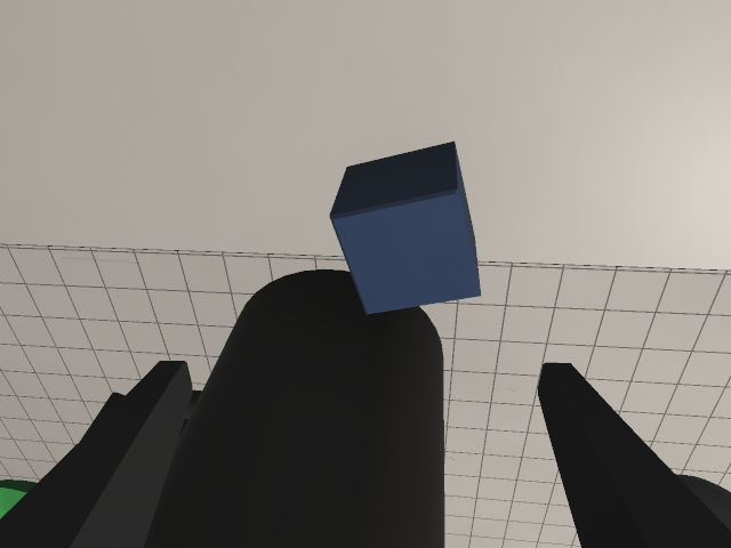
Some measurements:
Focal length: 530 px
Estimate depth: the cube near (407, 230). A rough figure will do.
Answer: ~13 centimeters.
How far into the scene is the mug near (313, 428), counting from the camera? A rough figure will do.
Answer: ~13 centimeters.
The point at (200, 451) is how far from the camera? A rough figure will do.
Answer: ~13 centimeters.
